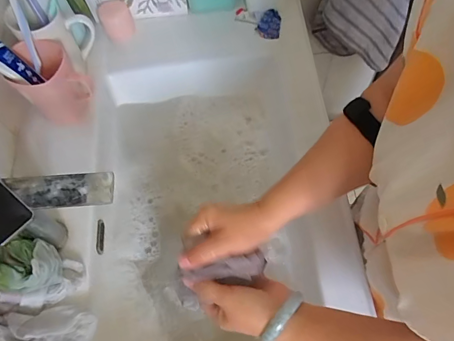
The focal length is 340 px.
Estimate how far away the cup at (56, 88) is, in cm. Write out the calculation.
Opposite edges: (13, 46), (88, 112)
True span: about 15.8 cm
Span in pixels = sqrt((88 - 13)^2 + (112 - 46)^2) = 100 px
Depth = focal length * true span / span in pixels = 340 * 15.8 / 100 = 53.7 cm
